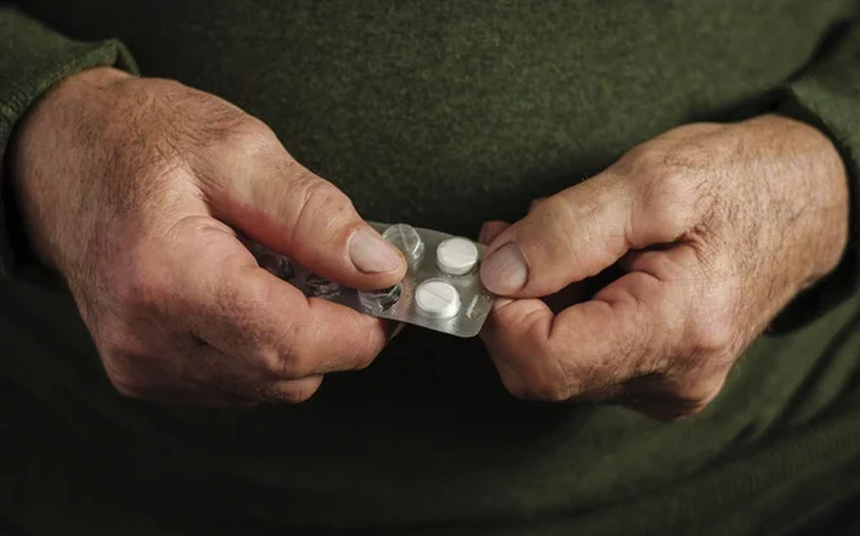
distance between the spot at (x=105, y=58) and the spot at (x=17, y=452) (millimetres): 150
camera range to the blister pack @ (x=420, y=288) (millimetres): 406
depth order the spot at (x=17, y=452) vs the spot at (x=106, y=218) - farther: spot at (x=17, y=452)
the spot at (x=105, y=58) distance from lens (millimetres): 452
the spot at (x=602, y=36) z distance from camera (millimetres): 457
the blister pack @ (x=420, y=288) to the spot at (x=602, y=36) straight line (millimetres): 119
